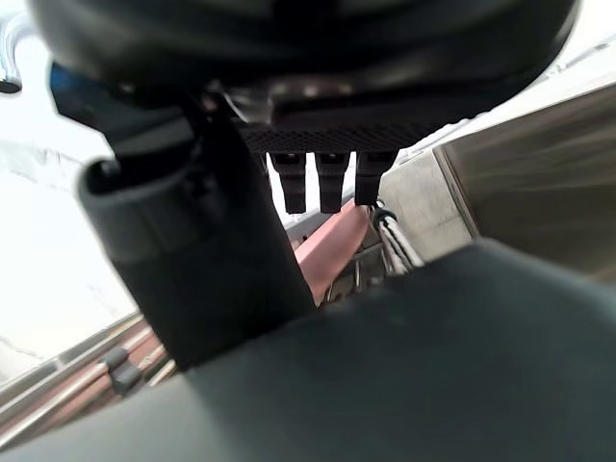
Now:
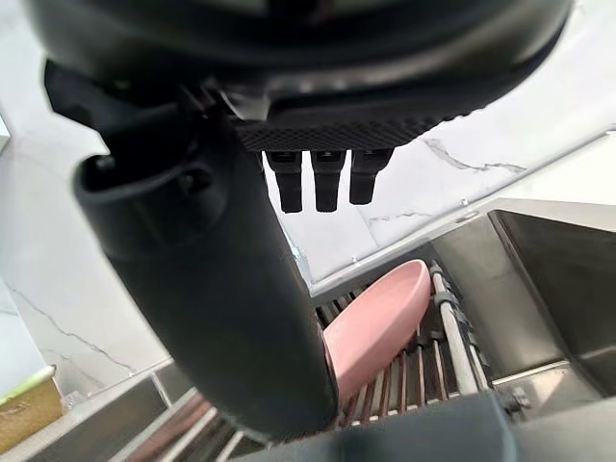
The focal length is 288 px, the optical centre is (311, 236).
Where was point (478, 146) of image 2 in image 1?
hidden
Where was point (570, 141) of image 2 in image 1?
hidden
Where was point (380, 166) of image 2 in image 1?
on the gripper
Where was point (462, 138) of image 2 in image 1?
hidden
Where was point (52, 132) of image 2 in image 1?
out of view
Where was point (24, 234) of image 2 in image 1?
out of view
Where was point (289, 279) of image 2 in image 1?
on the gripper
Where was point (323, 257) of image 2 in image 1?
hidden
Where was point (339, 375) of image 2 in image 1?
hidden
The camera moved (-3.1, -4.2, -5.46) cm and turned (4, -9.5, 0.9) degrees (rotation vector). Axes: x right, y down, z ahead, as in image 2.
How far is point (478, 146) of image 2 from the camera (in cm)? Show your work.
Same point in image 1: hidden, so can't triangulate
Depth ≈ 44.6 cm
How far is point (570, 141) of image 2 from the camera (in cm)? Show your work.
Same point in image 1: hidden, so can't triangulate
Depth ≈ 40.7 cm
